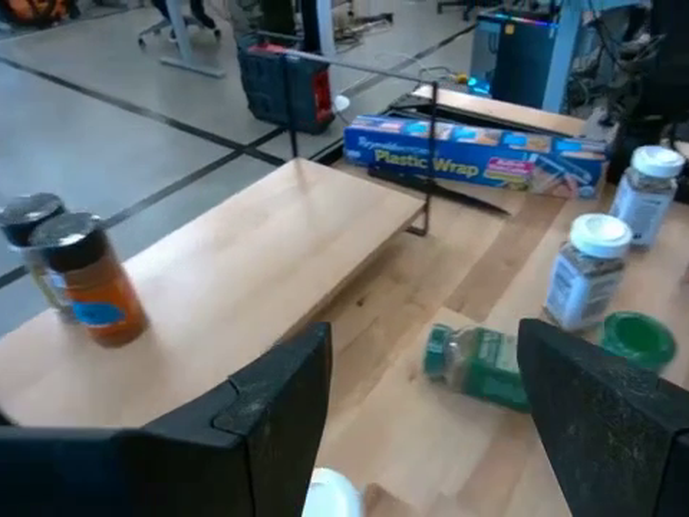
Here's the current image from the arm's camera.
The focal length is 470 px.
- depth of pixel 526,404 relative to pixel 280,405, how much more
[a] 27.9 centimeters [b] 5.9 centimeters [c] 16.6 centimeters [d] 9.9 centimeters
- a
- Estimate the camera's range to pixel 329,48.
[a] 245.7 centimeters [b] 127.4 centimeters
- a
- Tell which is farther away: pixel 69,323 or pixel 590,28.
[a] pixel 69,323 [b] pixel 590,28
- b
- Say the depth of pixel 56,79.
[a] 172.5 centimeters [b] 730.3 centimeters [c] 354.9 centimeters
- c
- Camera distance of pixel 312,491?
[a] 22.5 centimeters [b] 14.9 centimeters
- a
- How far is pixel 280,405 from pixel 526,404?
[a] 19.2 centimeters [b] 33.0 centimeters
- b
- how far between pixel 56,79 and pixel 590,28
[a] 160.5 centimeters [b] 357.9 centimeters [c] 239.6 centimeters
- b
